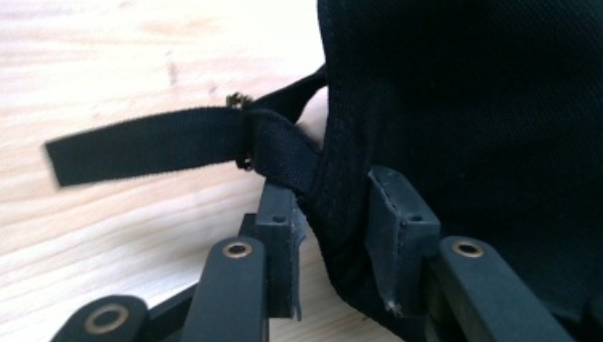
Need the farther of point (530, 209) and point (574, 26) from the camera.
Probably point (530, 209).
Point (574, 26) to point (501, 68), how far?
It comes to 0.6 inches.
Say the depth of point (271, 278).
Maybe 3.1 inches.
Find the real distance, not the image one, between point (530, 209) and point (384, 182).
It's about 1.7 inches.
